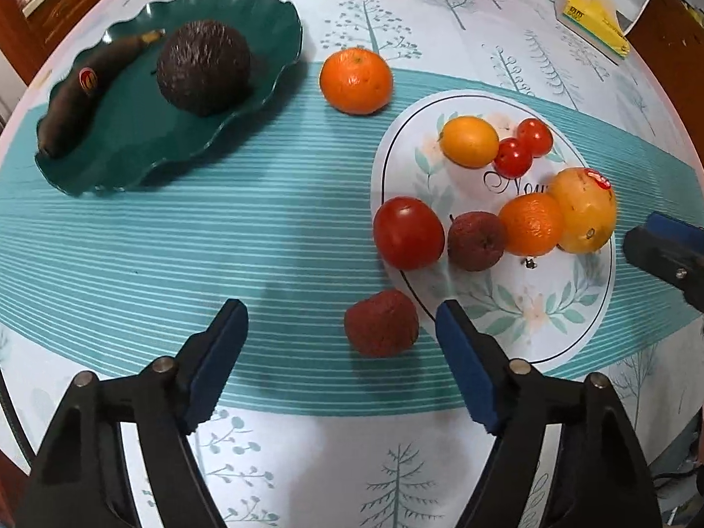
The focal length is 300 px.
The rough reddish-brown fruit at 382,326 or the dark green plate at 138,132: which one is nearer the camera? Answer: rough reddish-brown fruit
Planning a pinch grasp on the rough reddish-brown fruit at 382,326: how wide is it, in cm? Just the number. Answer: 3.1
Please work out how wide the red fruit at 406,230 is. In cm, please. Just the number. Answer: 3.3
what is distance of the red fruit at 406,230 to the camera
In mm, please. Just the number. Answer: 132
